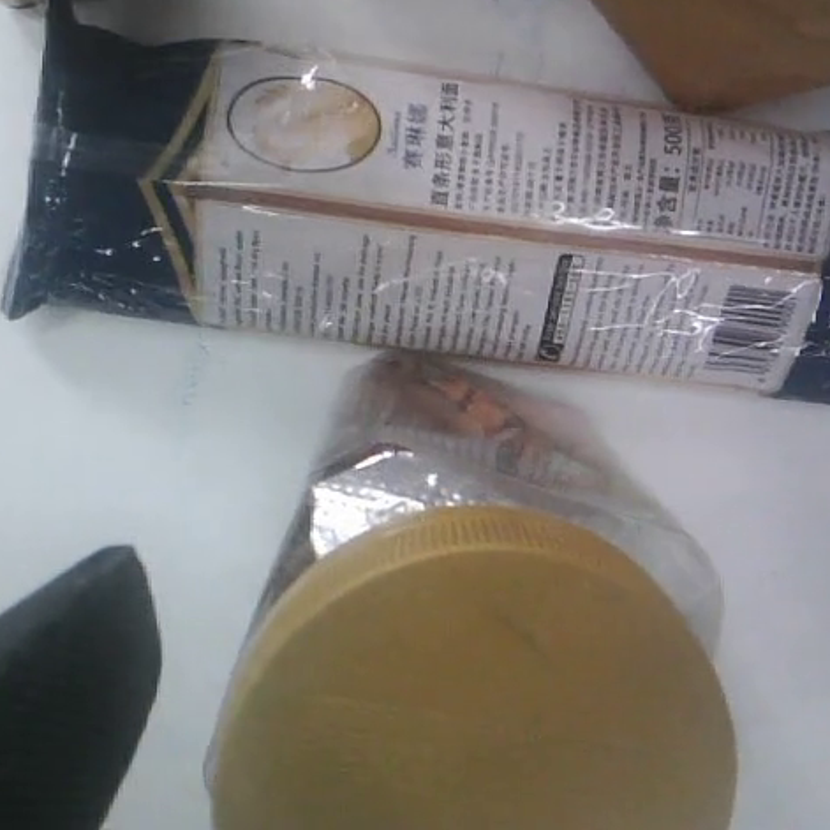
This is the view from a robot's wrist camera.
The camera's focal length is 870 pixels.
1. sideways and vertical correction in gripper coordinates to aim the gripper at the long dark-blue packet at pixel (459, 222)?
It's 10 mm to the left and 23 mm up.
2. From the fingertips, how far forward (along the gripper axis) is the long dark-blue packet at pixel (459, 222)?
166 mm more.
